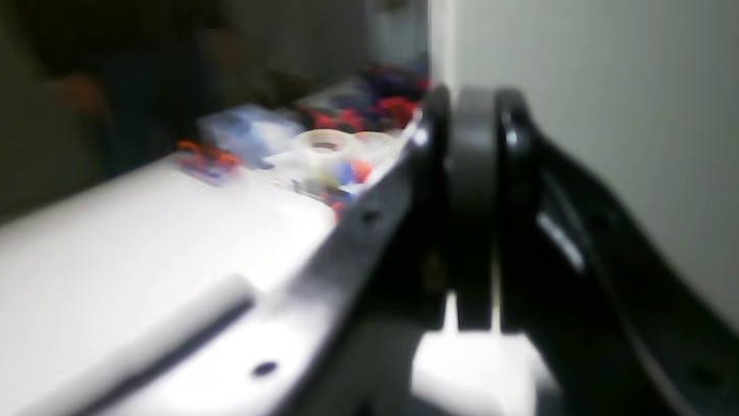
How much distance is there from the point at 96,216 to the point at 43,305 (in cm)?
21.6

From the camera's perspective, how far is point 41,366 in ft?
2.374

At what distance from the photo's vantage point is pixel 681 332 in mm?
56

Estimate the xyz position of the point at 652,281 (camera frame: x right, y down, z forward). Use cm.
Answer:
(3.4, 0.9, 6.3)

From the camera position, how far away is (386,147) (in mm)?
1070

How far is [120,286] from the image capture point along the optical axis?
0.841 metres

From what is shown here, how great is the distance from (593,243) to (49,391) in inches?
29.18

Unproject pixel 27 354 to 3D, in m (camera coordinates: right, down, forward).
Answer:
(-0.376, 0.163, 0.737)

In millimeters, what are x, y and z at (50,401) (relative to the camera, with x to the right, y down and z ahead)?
(-321, 198, 676)

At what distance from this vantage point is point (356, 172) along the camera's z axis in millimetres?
1021

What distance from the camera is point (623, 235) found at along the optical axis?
70 millimetres

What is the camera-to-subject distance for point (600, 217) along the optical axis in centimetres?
7.4

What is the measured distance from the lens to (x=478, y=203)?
9.2 centimetres

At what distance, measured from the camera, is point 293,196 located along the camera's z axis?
3.391 ft
